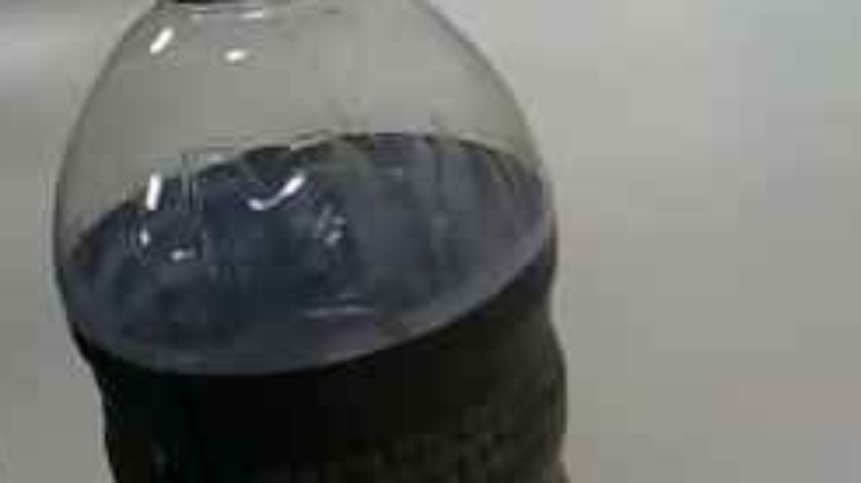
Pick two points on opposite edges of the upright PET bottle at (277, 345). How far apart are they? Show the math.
Real size ~ 6.0 cm
Opposite edges: (94, 377), (546, 299)
Size in pixels = sqrt((546 - 94)**2 + (377 - 299)**2) = 459 px
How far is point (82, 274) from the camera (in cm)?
17.6
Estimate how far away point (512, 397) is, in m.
0.18
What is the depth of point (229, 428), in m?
0.17
